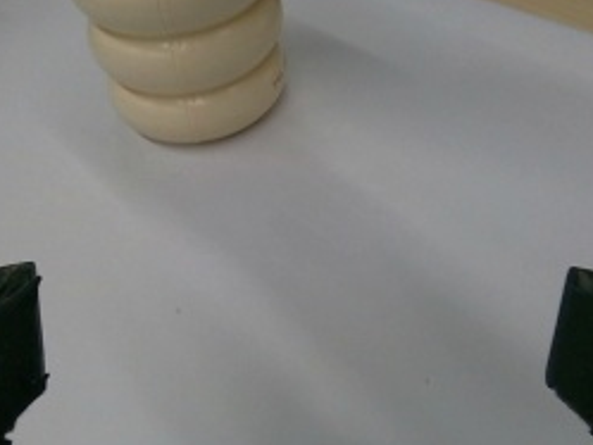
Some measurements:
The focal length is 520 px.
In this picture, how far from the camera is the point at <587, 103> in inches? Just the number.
11.4
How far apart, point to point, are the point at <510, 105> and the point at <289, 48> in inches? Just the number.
5.4
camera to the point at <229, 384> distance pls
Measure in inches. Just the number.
7.7
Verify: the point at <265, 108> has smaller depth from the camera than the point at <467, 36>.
yes
